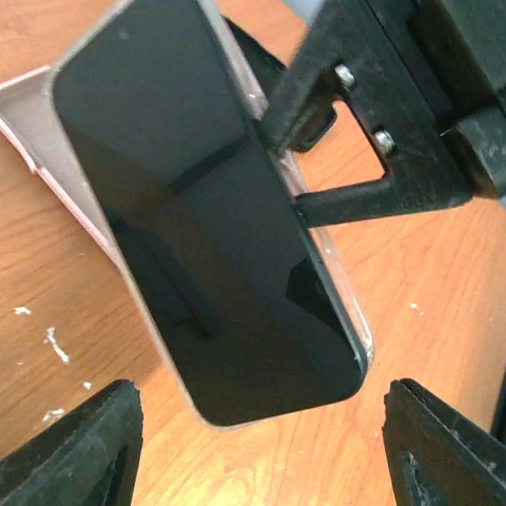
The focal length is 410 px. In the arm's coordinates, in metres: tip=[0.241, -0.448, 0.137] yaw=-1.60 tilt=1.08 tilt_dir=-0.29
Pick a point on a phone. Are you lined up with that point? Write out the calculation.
Phone: at (209, 211)
Going straight down, the gripper lands at: (145, 465)
Offset right in the image ≈ -0.013 m, ignoring height (the point only appears right of the landing spot because of the viewpoint)
Offset up in the image ≈ 0.063 m
Image right, in the arm's axes = (cos(yaw), sin(yaw)) = (cos(-1.60), sin(-1.60)) = (-0.029, -1.000)
Image up, in the arm's axes = (-sin(yaw), cos(yaw)) = (1.000, -0.029)
Move = offset right × image right + offset up × image up = -0.013 × (-0.029, -1.000) + 0.063 × (1.000, -0.029) = (0.063, 0.011) m
Goal = tip + move = (0.241, -0.448) + (0.063, 0.011) = (0.304, -0.437) m
Length of the move = √(0.063² + 0.011²) = 0.064 m
Lined up (within 0.02 m)? 0.064 ≥ 0.02, so no
